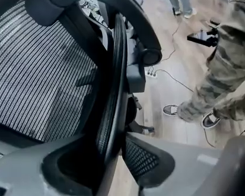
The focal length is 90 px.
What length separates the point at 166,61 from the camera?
39.02 inches

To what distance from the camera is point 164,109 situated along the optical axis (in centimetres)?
85.1

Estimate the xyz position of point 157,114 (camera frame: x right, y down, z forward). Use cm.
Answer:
(35.0, 17.0, 88.6)

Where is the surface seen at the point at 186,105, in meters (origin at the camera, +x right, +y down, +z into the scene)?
(0.531, 0.067, 0.686)

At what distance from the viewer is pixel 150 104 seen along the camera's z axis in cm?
96.0

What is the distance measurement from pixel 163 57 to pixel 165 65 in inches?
4.96

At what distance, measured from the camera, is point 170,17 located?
1.128 metres

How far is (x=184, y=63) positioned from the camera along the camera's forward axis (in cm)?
86.5

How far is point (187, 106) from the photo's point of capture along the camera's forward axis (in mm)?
675

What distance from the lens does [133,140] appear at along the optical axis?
97 millimetres

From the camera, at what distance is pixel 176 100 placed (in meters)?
0.824

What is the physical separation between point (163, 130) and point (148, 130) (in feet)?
0.492

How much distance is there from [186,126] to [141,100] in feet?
1.707

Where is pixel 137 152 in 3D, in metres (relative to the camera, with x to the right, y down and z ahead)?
(0.017, 0.056, 0.086)

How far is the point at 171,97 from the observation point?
859 millimetres
